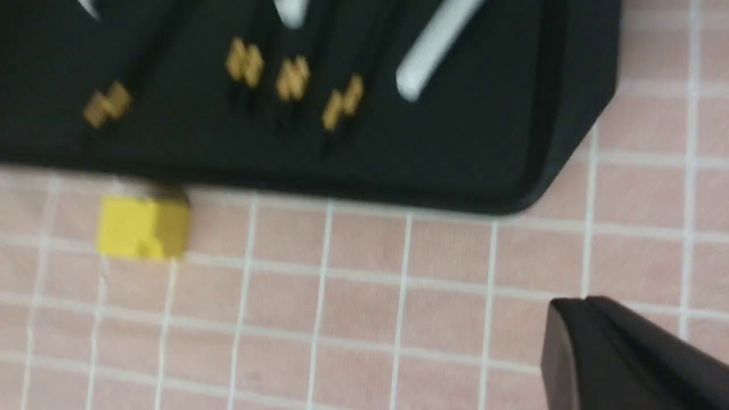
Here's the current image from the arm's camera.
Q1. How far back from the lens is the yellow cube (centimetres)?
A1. 30.0

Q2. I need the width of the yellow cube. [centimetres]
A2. 3.5

